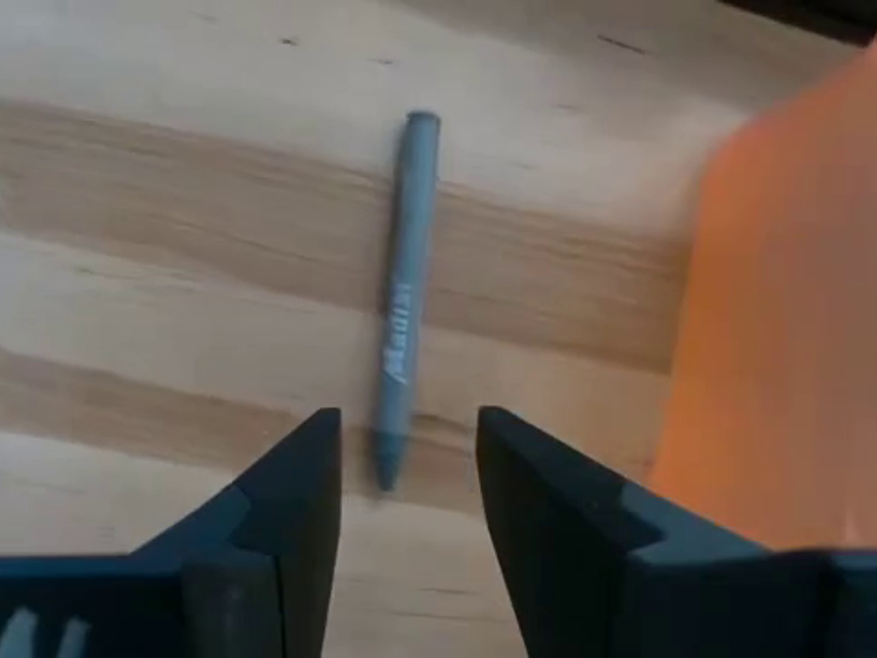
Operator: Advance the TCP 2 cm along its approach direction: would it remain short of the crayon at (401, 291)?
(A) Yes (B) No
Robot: A
